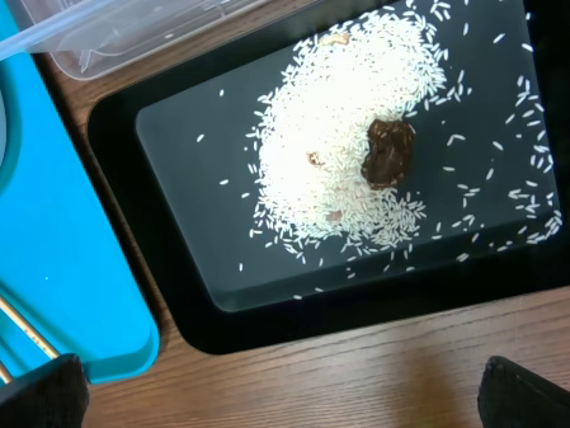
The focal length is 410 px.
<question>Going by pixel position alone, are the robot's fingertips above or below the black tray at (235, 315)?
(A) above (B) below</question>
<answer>B</answer>
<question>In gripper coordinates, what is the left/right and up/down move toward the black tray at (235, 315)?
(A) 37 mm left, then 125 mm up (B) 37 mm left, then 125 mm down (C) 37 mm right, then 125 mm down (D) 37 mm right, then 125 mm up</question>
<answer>B</answer>
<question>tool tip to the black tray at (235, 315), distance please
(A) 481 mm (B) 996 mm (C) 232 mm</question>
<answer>C</answer>
